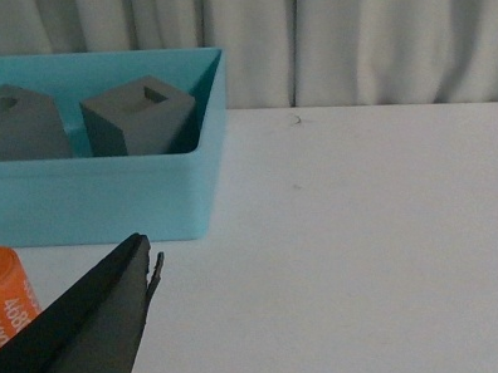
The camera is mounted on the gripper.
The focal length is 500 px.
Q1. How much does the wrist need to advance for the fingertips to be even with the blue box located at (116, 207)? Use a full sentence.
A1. The along-axis distance from the fingertips to the blue box works out to 10.6 inches.

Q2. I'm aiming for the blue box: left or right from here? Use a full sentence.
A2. Relative to the gripper, the blue box is on the left.

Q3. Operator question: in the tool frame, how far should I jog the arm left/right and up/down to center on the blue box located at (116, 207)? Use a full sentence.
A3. To line the gripper up with the blue box located at (116, 207) in its own frame, it should move 6.4 inches to the left and 8.5 inches down.

